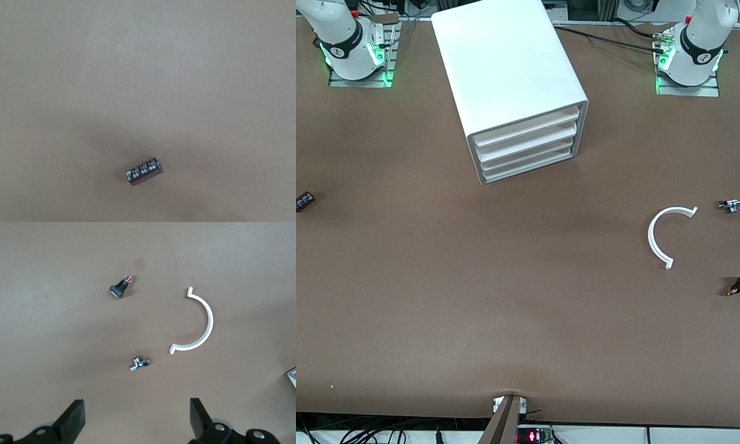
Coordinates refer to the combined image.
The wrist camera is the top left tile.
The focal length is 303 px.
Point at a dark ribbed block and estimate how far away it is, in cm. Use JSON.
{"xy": [144, 171], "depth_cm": 54.4}
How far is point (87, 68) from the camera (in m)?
0.54
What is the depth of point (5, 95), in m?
0.55
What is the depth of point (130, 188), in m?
0.57
